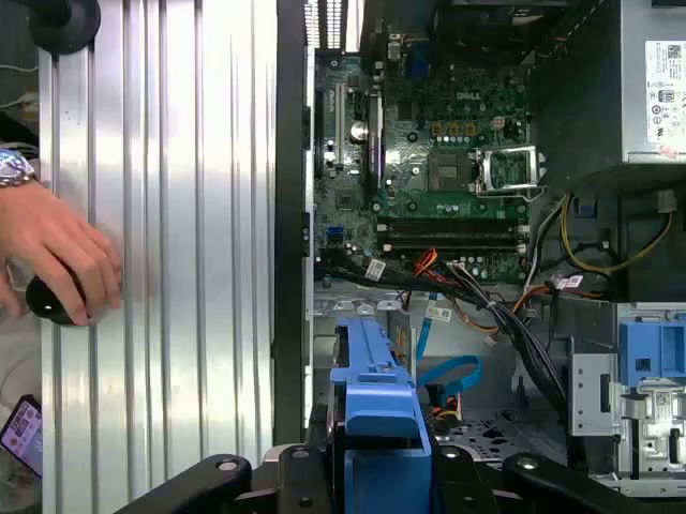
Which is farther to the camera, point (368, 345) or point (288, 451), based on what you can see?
point (368, 345)

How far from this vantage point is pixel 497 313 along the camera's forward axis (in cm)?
38.6

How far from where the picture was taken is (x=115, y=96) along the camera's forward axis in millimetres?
469

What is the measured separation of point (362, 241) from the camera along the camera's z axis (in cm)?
45.3

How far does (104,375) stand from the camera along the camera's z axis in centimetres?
46.4

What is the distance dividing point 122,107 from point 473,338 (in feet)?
1.527

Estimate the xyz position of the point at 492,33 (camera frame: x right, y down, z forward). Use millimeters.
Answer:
(135, -203, 374)

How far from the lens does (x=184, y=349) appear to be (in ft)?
1.535

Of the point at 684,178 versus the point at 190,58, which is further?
the point at 190,58

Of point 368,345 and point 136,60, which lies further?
point 136,60

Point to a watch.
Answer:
[11, 165]

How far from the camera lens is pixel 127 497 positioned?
46.5 cm

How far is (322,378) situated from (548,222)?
293 millimetres

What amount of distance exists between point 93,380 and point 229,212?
0.240 meters

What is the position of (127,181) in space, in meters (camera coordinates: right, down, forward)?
(-0.235, -0.089, 0.467)

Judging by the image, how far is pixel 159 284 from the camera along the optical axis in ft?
1.533

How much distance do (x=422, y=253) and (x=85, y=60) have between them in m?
0.432

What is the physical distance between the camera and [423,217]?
454mm

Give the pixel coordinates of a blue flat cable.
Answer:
(447, 375)
